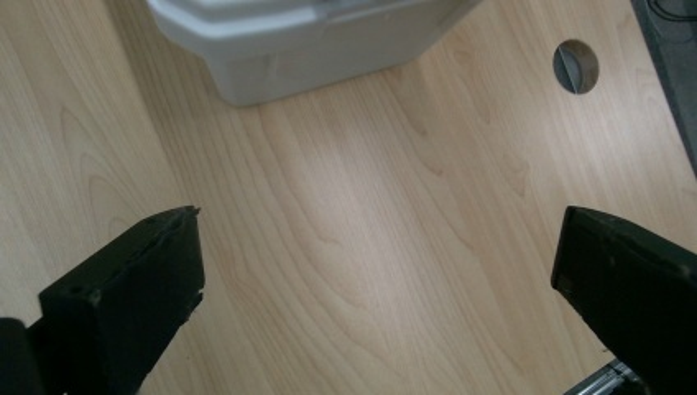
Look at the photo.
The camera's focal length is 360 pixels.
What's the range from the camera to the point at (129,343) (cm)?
About 6.1 centimetres.
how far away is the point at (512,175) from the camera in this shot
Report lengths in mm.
296 millimetres, roughly.
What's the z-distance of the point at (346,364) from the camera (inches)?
Around 10.2 inches.
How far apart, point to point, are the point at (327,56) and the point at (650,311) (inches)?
Just about 6.8 inches.
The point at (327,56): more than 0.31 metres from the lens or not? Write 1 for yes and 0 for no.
0
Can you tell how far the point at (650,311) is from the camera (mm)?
It's roughly 63 millimetres from the lens.
